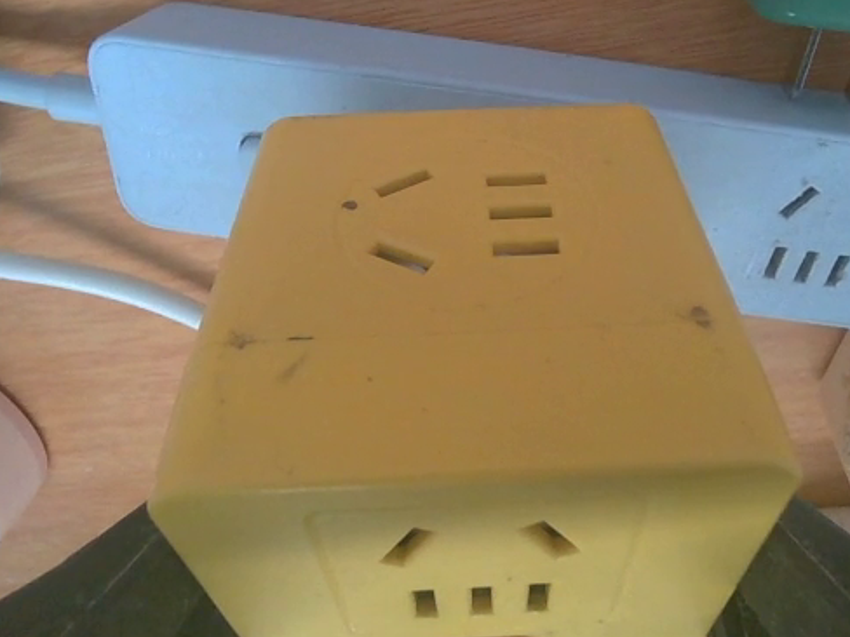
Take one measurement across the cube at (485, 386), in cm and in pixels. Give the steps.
Real size: about 5.6 cm
Endpoints: (182, 386), (769, 386)
Size in the image = 769 - 182 = 587 px
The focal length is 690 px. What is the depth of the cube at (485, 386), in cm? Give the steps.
Depth = focal length * real size / size in the image = 690 * 5.6 / 587 = 6.6 cm
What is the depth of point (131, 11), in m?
0.149
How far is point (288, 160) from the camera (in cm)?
9.1
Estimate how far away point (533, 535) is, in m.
0.064
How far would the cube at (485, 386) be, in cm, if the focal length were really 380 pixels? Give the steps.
Depth = focal length * real size / size in the image = 380 * 5.6 / 587 = 3.6 cm
